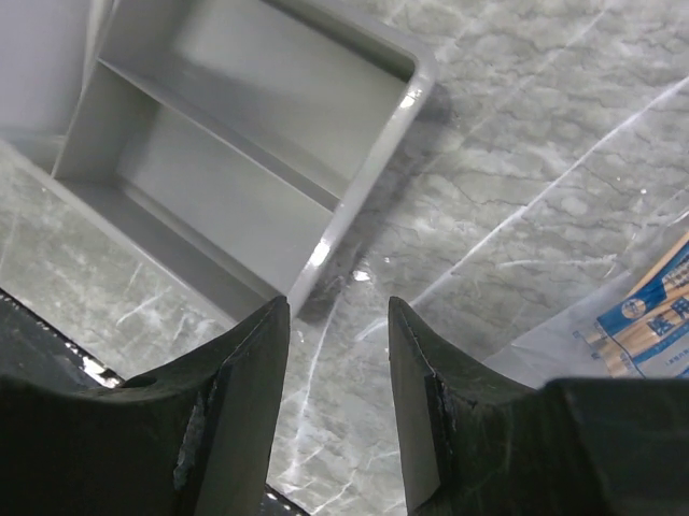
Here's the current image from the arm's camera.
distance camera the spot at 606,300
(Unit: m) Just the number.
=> 0.174
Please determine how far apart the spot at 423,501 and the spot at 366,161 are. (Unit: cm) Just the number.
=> 12.0
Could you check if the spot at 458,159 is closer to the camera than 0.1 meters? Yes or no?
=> no
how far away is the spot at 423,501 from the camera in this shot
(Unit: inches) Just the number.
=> 3.1
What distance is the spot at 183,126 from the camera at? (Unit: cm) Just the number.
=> 22.9
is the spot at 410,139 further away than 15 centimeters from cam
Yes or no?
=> yes
